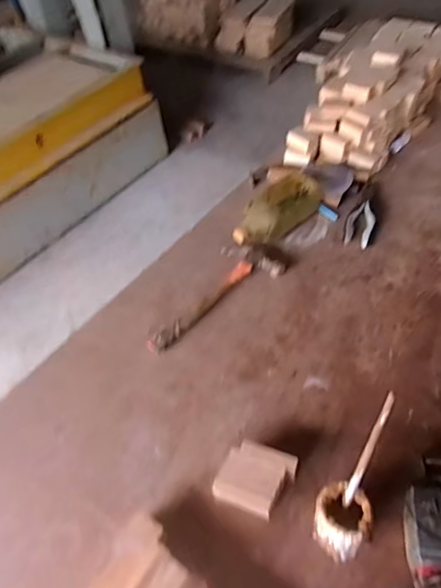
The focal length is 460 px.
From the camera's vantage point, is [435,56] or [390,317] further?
[435,56]

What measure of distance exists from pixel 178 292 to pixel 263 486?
1.366 ft

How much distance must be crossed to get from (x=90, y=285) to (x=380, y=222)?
51.79 inches

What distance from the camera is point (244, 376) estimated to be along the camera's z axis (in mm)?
775

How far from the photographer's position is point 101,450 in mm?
719

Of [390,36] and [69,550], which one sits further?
[390,36]

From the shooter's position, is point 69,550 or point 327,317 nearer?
point 69,550

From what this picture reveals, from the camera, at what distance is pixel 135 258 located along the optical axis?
2.009 metres

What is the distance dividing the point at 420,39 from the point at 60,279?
152.3cm

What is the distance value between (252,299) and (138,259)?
1223 millimetres

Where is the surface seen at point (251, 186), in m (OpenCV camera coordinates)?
(0.071, -0.246, 1.056)

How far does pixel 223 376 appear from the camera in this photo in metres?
0.780

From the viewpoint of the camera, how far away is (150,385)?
0.784 m

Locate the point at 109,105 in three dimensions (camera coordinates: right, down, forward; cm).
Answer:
(-48.9, -83.0, 202.0)

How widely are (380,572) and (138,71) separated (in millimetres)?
2064

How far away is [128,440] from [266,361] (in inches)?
10.22

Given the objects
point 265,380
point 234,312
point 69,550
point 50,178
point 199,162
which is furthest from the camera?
point 199,162

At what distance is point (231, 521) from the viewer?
2.078 ft

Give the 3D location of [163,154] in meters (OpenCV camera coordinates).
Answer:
(-0.284, -0.694, 2.292)

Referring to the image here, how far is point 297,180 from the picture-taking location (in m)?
0.993

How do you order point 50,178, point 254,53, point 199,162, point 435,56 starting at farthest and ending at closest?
point 254,53 → point 199,162 → point 50,178 → point 435,56

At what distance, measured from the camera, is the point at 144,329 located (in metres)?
0.850

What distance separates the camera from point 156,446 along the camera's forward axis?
0.713 metres
